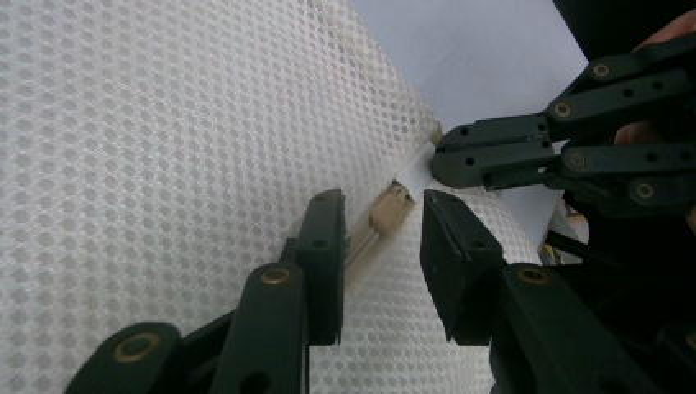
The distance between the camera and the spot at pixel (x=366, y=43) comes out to 140mm.
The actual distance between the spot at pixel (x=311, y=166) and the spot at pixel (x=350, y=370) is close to 67mm.
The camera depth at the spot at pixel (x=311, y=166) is 122mm.
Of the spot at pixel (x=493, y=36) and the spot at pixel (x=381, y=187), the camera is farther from the spot at pixel (x=493, y=36).
